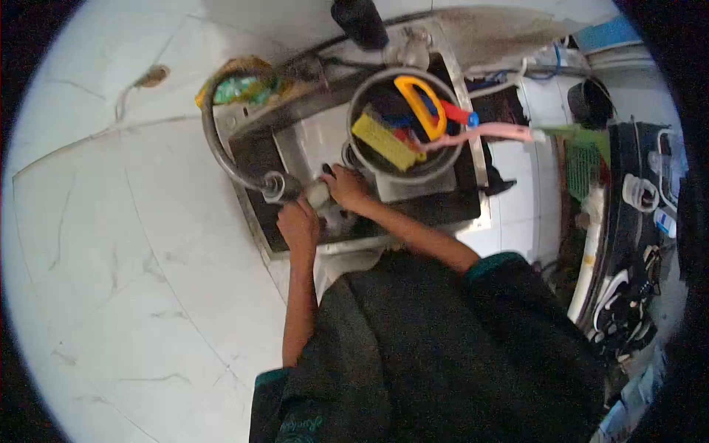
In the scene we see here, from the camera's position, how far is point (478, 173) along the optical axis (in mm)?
388

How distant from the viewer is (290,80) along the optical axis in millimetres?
407

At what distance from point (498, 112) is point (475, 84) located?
0.200 meters

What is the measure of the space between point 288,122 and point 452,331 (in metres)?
0.711

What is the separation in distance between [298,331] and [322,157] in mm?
508

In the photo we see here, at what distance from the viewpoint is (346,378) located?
28.5 cm

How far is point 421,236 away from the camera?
33.8cm

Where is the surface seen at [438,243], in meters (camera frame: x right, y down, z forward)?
(0.136, 0.021, 0.326)

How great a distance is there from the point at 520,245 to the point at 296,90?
4.656ft

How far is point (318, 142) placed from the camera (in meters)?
0.654

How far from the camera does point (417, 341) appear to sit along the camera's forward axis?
0.935 ft

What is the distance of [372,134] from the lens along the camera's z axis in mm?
362

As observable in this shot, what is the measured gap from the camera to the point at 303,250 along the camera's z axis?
0.407 m

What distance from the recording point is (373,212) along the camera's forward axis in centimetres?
39.9

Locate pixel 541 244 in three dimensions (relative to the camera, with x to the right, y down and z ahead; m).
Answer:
(1.158, 0.091, 0.996)

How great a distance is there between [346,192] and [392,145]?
12.5cm

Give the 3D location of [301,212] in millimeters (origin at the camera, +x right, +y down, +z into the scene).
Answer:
(-87, -32, 412)
